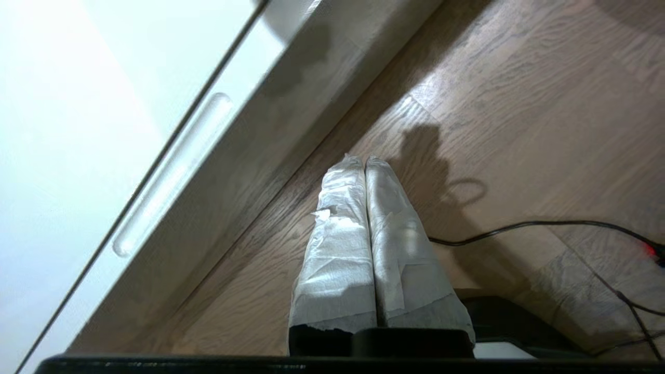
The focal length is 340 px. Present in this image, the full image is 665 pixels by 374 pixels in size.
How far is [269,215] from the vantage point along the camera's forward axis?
2.801 feet

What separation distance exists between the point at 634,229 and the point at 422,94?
0.527 meters

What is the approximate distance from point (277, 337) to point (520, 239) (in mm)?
684

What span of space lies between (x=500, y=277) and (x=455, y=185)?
24.7cm

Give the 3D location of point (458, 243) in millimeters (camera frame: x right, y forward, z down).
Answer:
(289, 775, 128)

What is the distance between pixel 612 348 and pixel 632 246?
261 millimetres

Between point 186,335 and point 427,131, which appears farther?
point 186,335

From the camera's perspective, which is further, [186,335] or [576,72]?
[186,335]

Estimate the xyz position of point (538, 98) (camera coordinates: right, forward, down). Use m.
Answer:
(0.413, 0.670, -0.180)

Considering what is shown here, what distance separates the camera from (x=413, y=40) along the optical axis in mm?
691

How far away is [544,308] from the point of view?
30.66 inches

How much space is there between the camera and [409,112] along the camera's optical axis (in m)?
0.728

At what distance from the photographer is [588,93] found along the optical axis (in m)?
0.650

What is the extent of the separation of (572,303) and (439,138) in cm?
49.3

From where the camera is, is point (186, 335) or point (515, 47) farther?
point (186, 335)

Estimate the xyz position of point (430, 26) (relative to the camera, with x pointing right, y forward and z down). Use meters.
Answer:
(0.197, 0.678, -0.330)

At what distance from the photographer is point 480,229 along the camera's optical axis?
758mm

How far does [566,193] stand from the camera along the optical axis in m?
0.702

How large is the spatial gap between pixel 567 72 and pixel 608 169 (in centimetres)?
21.7

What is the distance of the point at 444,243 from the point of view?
2.565 feet

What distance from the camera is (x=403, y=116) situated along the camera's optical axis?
0.732 meters
